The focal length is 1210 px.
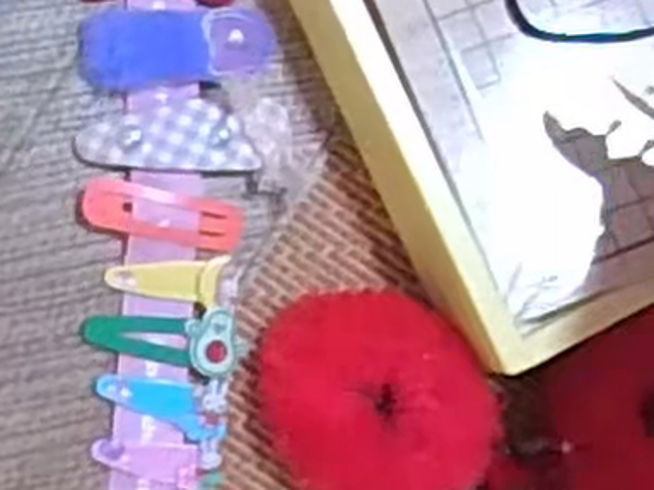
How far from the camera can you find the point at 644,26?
1.426 ft

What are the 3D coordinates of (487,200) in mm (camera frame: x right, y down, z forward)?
(53, -15, 417)

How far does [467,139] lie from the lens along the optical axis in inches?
16.51

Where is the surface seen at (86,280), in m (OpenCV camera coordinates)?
(-0.082, 0.012, 0.407)

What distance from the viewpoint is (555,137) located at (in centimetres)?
42.7

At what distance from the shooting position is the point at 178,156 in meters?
0.409

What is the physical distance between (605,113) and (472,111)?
0.155 ft

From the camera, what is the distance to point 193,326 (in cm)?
41.2

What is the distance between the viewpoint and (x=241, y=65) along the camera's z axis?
41.9 centimetres

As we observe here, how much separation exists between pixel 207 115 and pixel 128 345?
0.083 m

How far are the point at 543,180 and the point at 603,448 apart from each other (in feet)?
0.316

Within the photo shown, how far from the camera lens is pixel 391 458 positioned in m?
0.418

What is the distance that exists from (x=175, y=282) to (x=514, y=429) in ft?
0.423

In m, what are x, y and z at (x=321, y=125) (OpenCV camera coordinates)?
(-0.002, -0.043, 0.436)

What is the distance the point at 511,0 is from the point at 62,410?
0.685 feet

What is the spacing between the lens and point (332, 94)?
437 millimetres

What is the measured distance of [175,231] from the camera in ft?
1.348

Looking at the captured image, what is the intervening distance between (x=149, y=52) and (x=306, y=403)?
130mm
